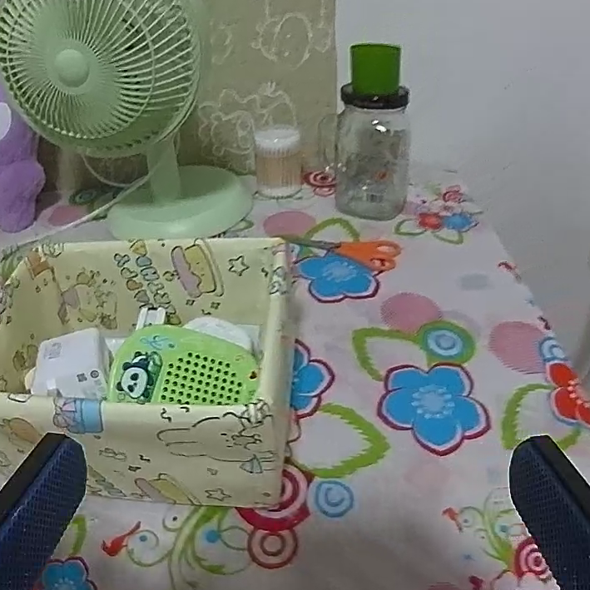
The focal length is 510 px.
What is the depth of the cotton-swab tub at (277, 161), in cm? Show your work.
Real size ~ 8.5 cm
Edges: (276, 126), (279, 196)
Apparent size = sqrt((279 - 276)**2 + (196 - 126)**2) = 70 px
Depth = focal length * real size / apparent size = 510 * 8.5 / 70 = 61.9 cm
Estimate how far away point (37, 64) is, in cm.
38.0
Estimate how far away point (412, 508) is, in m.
0.288
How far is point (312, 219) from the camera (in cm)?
56.6
